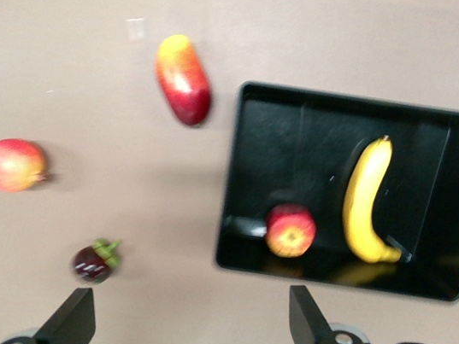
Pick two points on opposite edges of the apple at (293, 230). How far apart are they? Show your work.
Physical size ≈ 6.7 cm
Edges: (267, 230), (315, 230)
Size in the image = 315 - 267 = 48 px
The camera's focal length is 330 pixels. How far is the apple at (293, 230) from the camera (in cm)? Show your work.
Depth = focal length × physical size / size in the image = 330 × 6.7 / 48 = 46.1 cm
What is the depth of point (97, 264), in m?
0.500
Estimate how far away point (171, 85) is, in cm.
43.4
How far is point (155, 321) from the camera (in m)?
0.571
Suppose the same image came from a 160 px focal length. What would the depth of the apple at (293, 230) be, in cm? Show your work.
Depth = focal length × physical size / size in the image = 160 × 6.7 / 48 = 22.3 cm
